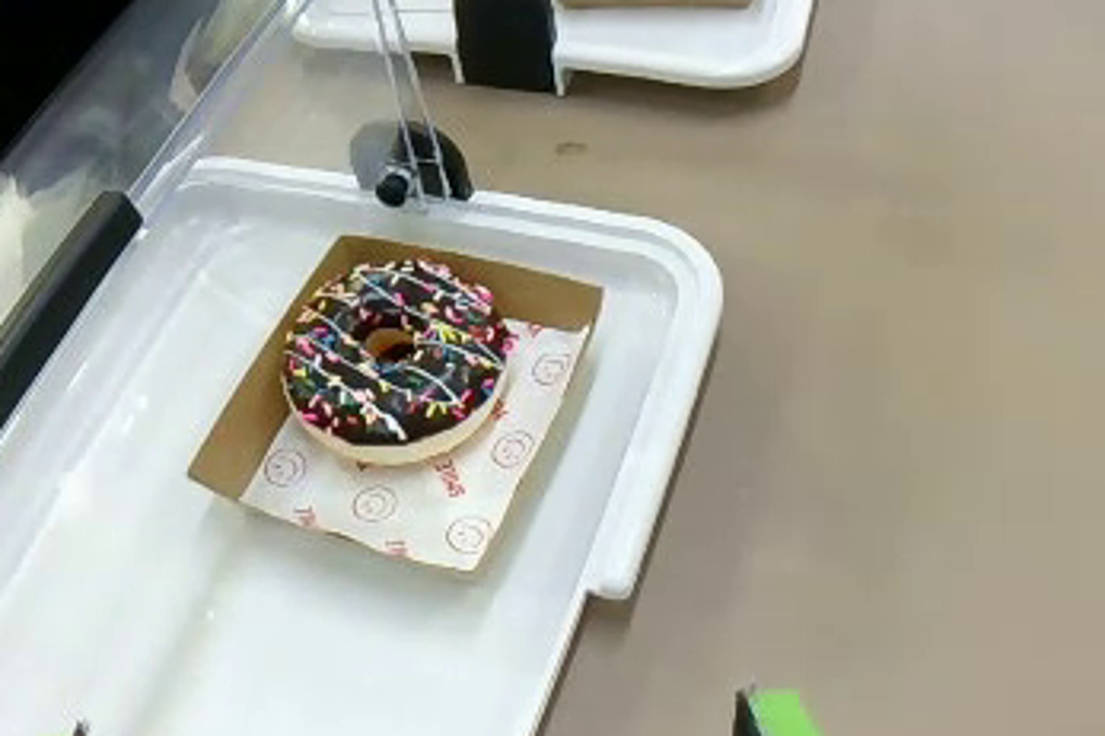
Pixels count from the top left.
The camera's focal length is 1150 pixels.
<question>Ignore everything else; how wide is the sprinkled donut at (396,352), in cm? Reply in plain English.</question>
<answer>To fit around the sprinkled donut at (396,352), the fingers should spread 8.8 centimetres.</answer>
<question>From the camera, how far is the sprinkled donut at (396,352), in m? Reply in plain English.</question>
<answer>The sprinkled donut at (396,352) lies at roughly 0.469 metres from the camera.</answer>
